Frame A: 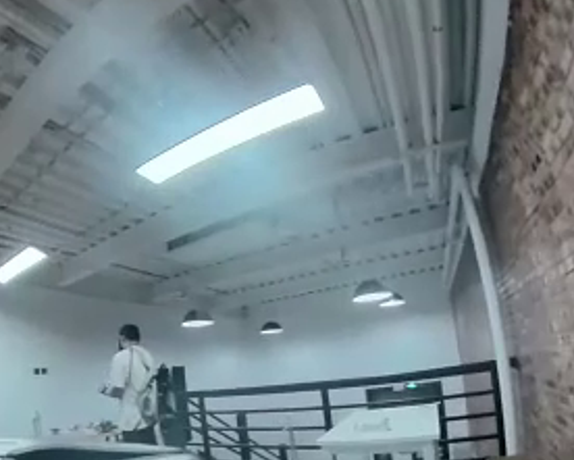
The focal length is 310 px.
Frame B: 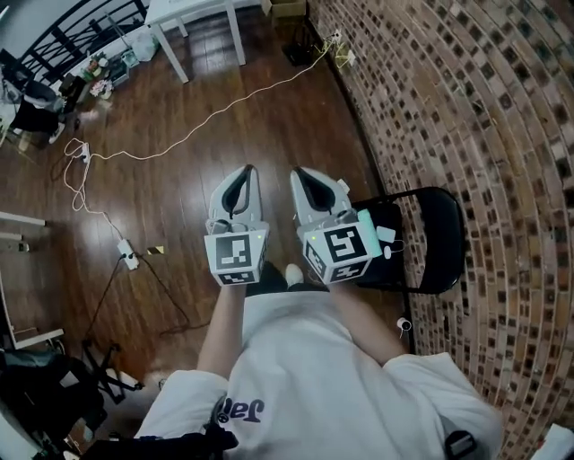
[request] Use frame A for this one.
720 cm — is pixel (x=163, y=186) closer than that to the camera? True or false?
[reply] true
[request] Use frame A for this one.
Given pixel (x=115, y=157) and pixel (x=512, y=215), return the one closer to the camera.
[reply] pixel (x=512, y=215)
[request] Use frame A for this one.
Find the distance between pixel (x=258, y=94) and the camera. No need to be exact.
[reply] roughly 228 cm
